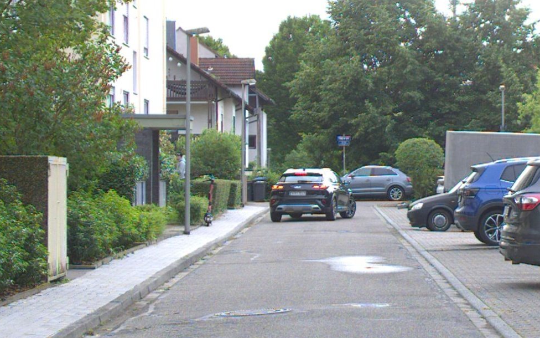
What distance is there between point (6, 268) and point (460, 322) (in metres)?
4.43

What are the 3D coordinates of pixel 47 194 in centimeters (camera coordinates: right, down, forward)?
(-266, 31, 2279)

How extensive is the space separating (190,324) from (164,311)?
74.8 inches

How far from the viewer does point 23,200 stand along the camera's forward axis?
22266 millimetres

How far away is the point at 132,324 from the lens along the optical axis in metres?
18.7

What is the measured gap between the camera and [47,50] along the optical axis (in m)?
23.5

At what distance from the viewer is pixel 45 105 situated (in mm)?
28394

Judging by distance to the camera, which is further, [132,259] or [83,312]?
[132,259]

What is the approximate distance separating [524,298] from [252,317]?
3857 mm

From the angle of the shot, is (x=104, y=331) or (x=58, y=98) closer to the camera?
(x=104, y=331)

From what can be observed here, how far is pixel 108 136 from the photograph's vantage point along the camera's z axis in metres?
28.0

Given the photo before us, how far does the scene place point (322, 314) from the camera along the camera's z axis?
18.7 meters

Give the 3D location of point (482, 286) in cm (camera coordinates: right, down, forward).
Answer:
(264, 144, 2348)

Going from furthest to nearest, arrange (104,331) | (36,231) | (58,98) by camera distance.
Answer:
(58,98) > (36,231) > (104,331)

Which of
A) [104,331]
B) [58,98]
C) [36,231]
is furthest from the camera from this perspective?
[58,98]

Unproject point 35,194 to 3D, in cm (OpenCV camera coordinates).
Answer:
(-274, 29, 2230)

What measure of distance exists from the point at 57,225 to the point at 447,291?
4718 millimetres

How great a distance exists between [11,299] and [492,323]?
16.0 ft

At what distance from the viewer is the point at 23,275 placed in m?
20.3

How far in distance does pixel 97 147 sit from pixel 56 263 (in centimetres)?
764

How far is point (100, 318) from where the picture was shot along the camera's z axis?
18.2 m

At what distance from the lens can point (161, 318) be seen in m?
19.1
